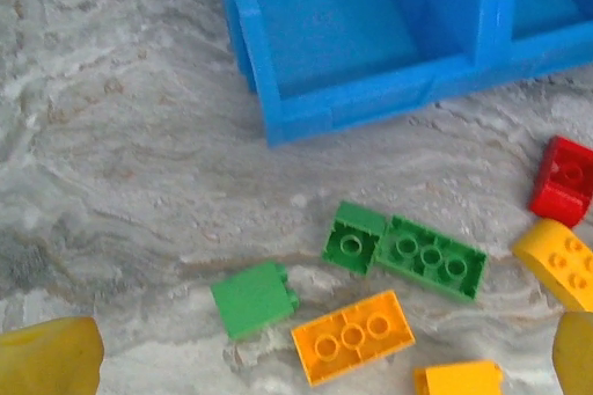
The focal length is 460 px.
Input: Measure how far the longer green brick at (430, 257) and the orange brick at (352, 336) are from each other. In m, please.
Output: roughly 0.069 m
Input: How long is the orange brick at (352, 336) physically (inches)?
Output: roughly 2.5 in
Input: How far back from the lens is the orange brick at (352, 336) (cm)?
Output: roughly 26.1 cm
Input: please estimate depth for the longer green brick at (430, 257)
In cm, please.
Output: roughly 28.5 cm
